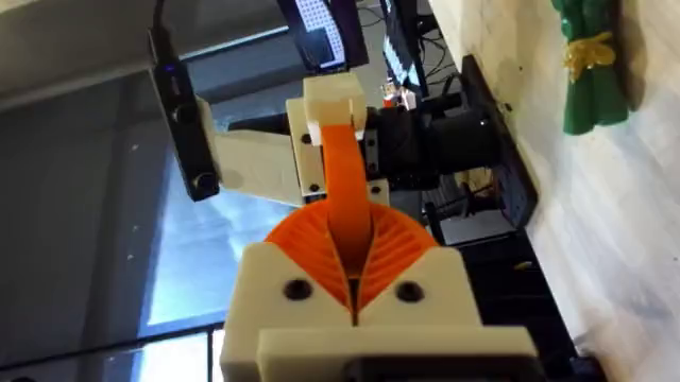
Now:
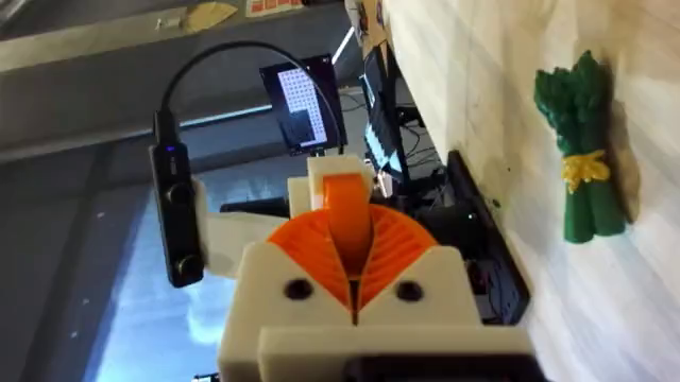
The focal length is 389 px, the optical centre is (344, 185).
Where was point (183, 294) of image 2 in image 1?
[221, 217]
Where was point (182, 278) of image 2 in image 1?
[199, 193]
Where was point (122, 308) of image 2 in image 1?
[167, 231]
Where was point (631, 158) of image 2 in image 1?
[639, 37]
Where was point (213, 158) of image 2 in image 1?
[235, 86]
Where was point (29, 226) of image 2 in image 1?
[72, 161]
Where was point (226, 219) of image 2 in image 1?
[234, 137]
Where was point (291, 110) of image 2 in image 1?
[308, 29]
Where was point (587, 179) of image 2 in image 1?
[590, 66]
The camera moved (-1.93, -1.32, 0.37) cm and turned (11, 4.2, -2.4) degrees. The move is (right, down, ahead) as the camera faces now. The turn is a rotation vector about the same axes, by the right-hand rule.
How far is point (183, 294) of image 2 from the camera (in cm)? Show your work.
Match in image 1: (221, 217)
Lens distortion: small
Without the rotation = (221, 217) rotated by (-11, -4.2, 2.4) degrees = (181, 290)
Disparity in y = 290 - 294 = -4 px, too small to triangulate
Depth ~ 218.1 cm
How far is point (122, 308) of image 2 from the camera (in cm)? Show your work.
Match in image 1: (167, 231)
Lens distortion: small
Without the rotation = (167, 231) rotated by (-11, -4.2, 2.4) degrees = (119, 304)
Disparity in y = 304 - 308 = -4 px, too small to triangulate
Depth ~ 216.9 cm
